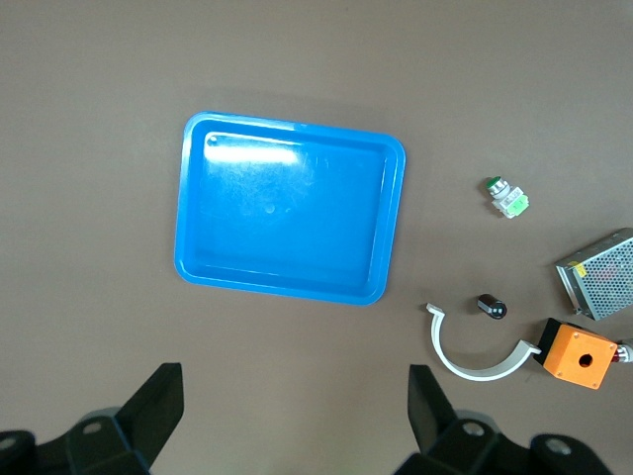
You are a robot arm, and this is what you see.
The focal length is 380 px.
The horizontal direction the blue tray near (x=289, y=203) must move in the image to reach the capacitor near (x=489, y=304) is right.
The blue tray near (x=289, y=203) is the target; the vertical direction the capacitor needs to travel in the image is up.
